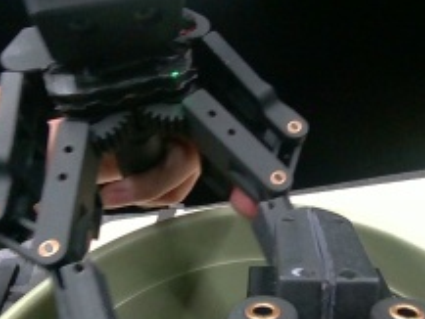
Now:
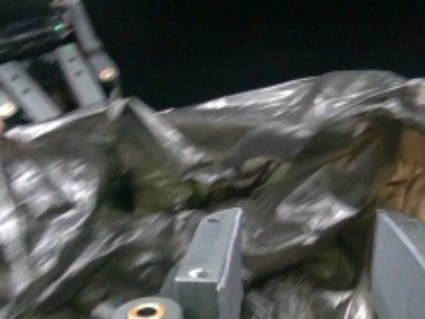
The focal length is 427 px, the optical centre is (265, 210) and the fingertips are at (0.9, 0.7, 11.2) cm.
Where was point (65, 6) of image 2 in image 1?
[190, 41]
